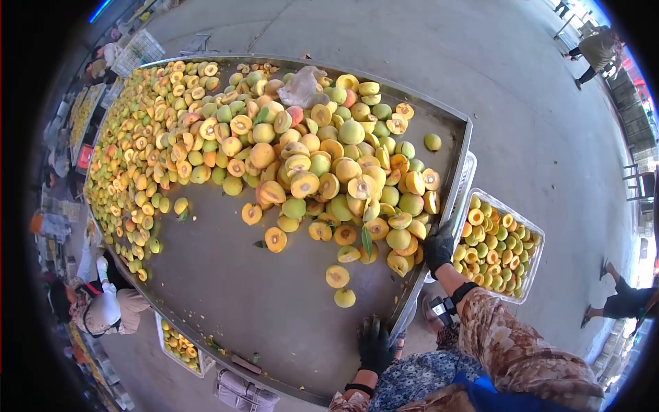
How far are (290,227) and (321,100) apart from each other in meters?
0.348

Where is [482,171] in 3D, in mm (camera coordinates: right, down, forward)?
(750, -231, 1001)

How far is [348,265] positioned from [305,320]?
21.6cm

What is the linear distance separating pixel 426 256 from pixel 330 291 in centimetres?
27.8

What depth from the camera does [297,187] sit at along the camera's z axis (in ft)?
1.477

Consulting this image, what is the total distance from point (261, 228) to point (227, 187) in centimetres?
16.3

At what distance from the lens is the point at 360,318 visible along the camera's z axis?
0.561 meters

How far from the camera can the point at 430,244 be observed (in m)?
0.498

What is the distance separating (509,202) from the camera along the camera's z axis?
101.4 cm

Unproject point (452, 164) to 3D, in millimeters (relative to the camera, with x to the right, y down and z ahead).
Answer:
(318, -149, 583)

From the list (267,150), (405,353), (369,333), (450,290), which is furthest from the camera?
(405,353)

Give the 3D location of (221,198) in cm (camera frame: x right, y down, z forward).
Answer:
(-40.5, -4.7, 57.8)

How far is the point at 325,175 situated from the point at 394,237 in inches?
8.47

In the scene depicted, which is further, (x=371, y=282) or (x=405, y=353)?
(x=405, y=353)

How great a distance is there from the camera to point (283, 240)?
54.2 cm

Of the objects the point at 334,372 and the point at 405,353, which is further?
the point at 405,353

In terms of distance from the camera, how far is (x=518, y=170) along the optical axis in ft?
3.477

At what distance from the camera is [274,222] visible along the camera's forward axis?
0.577 metres

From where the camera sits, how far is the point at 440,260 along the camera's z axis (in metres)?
0.478

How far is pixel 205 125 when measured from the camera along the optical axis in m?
0.453

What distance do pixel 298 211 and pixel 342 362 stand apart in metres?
0.501

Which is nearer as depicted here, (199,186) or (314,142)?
(314,142)

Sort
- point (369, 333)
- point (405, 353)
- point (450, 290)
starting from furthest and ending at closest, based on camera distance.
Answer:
point (405, 353) > point (369, 333) > point (450, 290)
